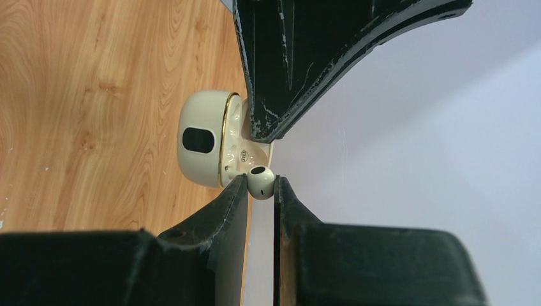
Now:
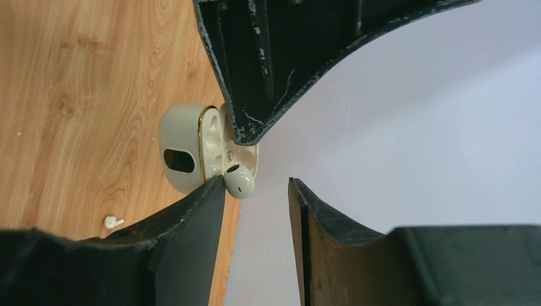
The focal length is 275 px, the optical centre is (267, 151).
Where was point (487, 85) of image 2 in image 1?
[466, 100]
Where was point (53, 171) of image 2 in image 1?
[74, 204]
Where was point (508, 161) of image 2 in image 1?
[500, 166]
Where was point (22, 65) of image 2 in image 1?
[52, 108]
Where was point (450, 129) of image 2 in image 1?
[441, 143]
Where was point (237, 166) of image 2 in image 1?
moved
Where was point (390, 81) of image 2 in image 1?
[379, 105]
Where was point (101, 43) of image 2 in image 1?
[118, 87]
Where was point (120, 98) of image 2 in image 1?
[134, 135]
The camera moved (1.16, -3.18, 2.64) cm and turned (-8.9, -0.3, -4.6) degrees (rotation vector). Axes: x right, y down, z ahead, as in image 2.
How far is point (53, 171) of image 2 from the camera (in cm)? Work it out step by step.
Match in image 1: (74, 204)
Lens distortion: small
With the camera's turn undone = (74, 204) rotated by (8.9, 0.3, 4.6) degrees = (77, 145)
Disparity in y = 145 - 171 = -26 px
Pixels from centre = 145 - 151 = -6 px
Depth = (focal length * move down - pixels from centre * move ahead) / disparity = (275 * (-3.18) - (-6) * 2.64) / (-26) = (-874.5 - (-15.84)) / (-26) = -858.66 / (-26) = 33.0 cm
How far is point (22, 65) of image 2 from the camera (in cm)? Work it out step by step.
Match in image 1: (52, 108)
Lens distortion: small
With the camera's turn undone = (52, 108) rotated by (8.9, 0.3, 4.6) degrees = (51, 45)
Disparity in x = 51 - 22 = 29 px
Pixels from centre = 51 - 267 = -216 px
Depth = (focal length * move right - pixels from centre * move ahead) / disparity = (275 * 1.16 - (-216) * 2.64) / 29 = (319 - (-570.24)) / 29 = 889.24 / 29 = 30.7 cm
